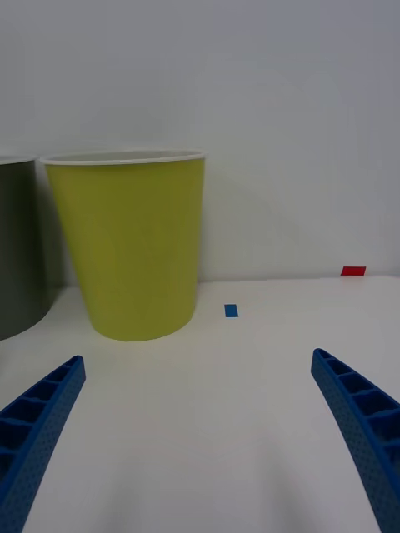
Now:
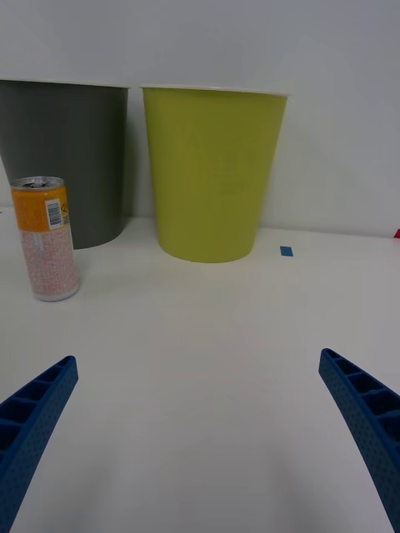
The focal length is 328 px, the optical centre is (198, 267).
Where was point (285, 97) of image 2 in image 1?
[202, 158]
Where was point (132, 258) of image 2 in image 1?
[58, 346]
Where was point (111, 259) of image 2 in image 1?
[34, 350]
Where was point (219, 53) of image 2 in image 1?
[134, 113]
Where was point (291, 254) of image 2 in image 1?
[236, 314]
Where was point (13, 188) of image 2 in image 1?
out of view
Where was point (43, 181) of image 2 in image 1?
out of view
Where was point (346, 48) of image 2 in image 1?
[261, 100]
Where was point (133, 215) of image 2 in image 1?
[64, 284]
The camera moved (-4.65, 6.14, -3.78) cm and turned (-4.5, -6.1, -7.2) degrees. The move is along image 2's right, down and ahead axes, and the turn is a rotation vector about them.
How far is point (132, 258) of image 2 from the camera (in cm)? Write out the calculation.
Match in image 1: (58, 346)
Lens distortion: small
Without the rotation = (58, 346) rotated by (4.5, 6.1, 7.2) degrees = (92, 302)
Disparity in y = 302 − 258 = 44 px
Pixels from centre = 302 − 267 = 35 px
Depth = (focal length × move down − pixels from centre × move ahead) ÷ disparity = (328 × 6.14 − 35 × (-3.78)) ÷ 44 = (2013.92 − (-132.3)) ÷ 44 = 2146.22 ÷ 44 = 48.8 cm
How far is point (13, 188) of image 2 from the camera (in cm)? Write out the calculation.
Match in image 1: out of view, so can't triangulate
Depth by eye ≈ 32.3 cm
